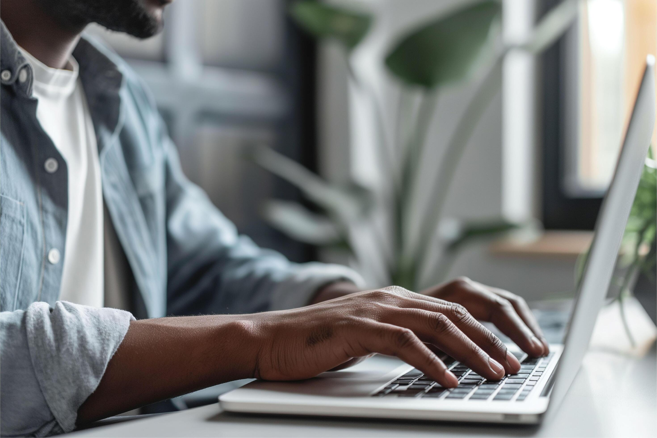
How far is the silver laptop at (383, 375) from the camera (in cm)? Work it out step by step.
Edges: (221, 408), (654, 68)
Actual span ≈ 41.3 cm
Span in pixels = √((654 − 221)² + (408 − 68)²) = 551 px
Focal length ≈ 590 px
Distance = focal length × actual span ÷ span in pixels = 590 × 41.3 ÷ 551 = 44.2 cm
